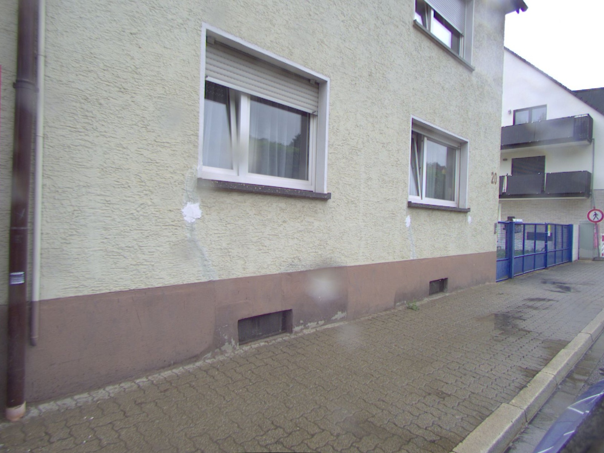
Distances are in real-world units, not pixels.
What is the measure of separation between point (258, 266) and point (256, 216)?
516 millimetres

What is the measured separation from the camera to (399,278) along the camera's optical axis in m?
6.02

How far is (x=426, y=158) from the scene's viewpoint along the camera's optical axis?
7040 millimetres

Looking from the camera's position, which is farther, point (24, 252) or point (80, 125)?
point (80, 125)

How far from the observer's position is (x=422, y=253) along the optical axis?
661 centimetres

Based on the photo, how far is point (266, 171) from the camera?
465 cm

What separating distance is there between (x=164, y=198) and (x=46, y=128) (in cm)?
99

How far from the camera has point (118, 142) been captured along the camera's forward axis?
2896 millimetres

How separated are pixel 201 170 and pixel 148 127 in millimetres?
617

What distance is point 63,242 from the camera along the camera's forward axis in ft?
8.62

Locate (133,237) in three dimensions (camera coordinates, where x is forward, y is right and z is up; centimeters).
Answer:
(299, -139, -9)

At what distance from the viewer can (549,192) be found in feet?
71.4

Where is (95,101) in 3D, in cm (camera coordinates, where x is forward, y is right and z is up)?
(275, -157, 92)

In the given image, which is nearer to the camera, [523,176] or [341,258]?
[341,258]

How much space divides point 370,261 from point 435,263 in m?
2.01

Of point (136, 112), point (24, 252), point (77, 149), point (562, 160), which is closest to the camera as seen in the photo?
point (24, 252)

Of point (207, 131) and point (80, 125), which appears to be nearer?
point (80, 125)

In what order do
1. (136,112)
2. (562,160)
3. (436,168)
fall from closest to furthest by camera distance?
(136,112), (436,168), (562,160)

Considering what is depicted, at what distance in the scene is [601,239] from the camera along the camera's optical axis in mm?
17234

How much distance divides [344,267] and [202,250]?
7.24 feet

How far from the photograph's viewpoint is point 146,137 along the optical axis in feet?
10.0

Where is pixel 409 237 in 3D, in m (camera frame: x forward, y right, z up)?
(6.26, 1.74, -0.17)

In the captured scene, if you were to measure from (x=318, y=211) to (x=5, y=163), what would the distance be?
10.4 ft
